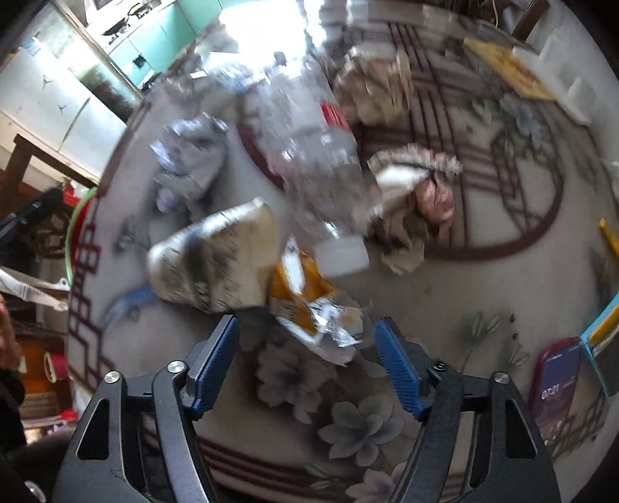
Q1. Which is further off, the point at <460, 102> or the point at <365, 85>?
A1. point at <460, 102>

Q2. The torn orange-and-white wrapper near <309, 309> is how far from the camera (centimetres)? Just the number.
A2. 12.5

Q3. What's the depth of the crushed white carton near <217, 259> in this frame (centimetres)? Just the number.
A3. 13.9

